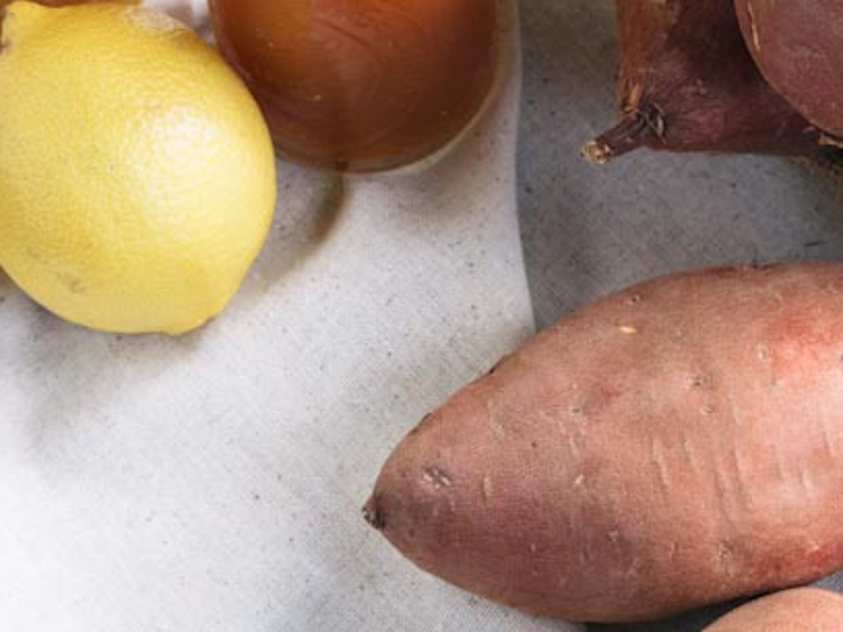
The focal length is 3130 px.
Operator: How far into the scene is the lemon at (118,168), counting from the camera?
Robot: About 72.3 cm
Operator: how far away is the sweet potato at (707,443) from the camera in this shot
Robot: About 71.2 cm
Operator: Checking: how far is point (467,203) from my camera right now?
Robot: About 79.2 cm
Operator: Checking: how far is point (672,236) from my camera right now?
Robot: About 80.0 cm
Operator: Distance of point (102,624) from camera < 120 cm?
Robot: Yes
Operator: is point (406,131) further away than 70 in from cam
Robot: No
